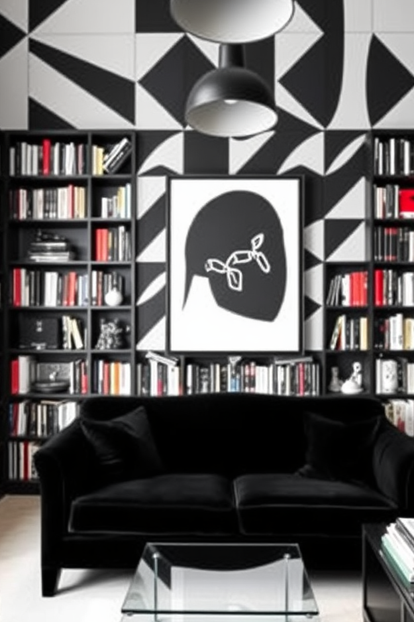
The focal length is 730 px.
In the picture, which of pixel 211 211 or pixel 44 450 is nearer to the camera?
pixel 44 450

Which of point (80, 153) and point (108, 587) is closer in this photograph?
point (108, 587)

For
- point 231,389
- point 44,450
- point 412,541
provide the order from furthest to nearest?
point 231,389, point 44,450, point 412,541

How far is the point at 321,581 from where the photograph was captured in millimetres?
3736

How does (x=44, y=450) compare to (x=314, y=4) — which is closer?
(x=44, y=450)

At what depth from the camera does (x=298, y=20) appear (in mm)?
5556

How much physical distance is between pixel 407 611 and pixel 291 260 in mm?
3429

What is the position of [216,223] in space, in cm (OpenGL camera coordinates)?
(8, 66, -552)

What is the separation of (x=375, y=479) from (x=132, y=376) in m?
2.19

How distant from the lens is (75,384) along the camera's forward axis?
5.49 metres

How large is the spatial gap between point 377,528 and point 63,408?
2948 millimetres

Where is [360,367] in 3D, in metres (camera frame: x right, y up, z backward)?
(1.16, -0.43, -5.51)

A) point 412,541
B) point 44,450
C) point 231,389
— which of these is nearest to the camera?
point 412,541

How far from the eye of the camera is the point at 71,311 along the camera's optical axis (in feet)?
18.6

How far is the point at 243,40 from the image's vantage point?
215 cm

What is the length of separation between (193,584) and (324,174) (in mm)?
3504

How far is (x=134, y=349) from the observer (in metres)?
5.49

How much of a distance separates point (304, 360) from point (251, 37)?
3.53m

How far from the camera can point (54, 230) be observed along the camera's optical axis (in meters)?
5.64

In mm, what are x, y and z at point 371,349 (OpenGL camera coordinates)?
(1210, -283, -5360)

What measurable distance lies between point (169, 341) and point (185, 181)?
1204mm

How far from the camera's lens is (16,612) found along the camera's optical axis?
337cm

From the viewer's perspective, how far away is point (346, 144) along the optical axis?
5.52 m
